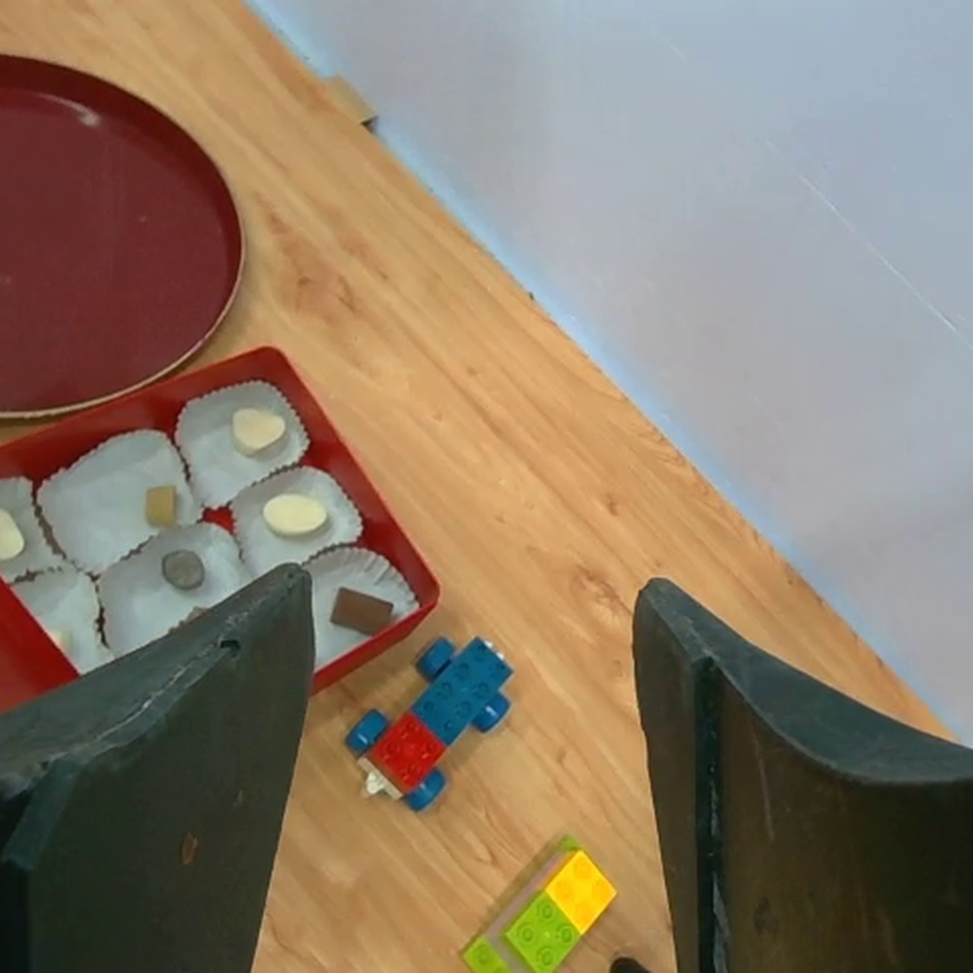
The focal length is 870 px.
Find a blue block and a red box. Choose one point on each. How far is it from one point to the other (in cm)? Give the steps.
Blue block: pixel (475, 674), depth ≈ 52.0 cm
Red box: pixel (29, 457), depth ≈ 50.1 cm
Gap across the image ≈ 28.8 cm
Depth gap = 52.0 - 50.1 = 1.9 cm
Total distance = sqrt(gap across the image^2 + depth gap^2) = sqrt(28.8^2 + 1.9^2) = 28.9 cm
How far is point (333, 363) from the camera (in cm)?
63.5
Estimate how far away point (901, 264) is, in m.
0.53
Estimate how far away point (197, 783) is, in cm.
9.3
